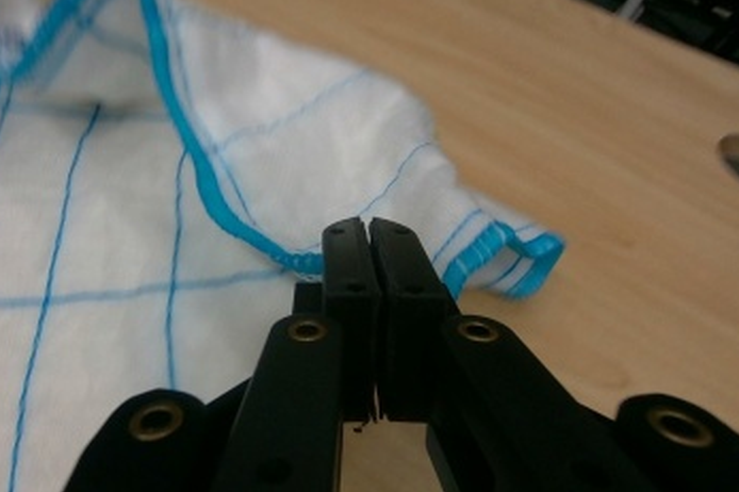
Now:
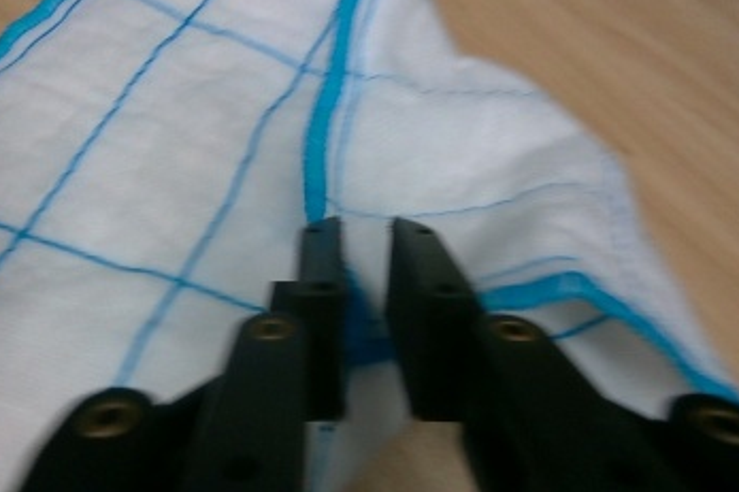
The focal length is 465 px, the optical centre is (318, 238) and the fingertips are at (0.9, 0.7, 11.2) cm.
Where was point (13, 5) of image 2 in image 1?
out of view
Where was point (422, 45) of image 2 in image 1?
[241, 80]
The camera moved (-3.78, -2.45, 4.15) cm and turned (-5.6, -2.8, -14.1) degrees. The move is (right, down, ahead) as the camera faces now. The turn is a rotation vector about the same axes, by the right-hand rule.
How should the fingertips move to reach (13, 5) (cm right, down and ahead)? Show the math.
Same point in image 1: out of view, so can't triangulate
Estimated depth ≈ 15.7 cm
Right of the camera ≈ -10.4 cm
Down from the camera ≈ -8.0 cm
From the fingertips = (right, down, depth) - fingertips = (-10.4, -8.0, 15.7) - (0.9, 0.7, 11.2) = (-11.3, -8.7, 4.5) cm
If I closed now, would that point be between the fingertips? no
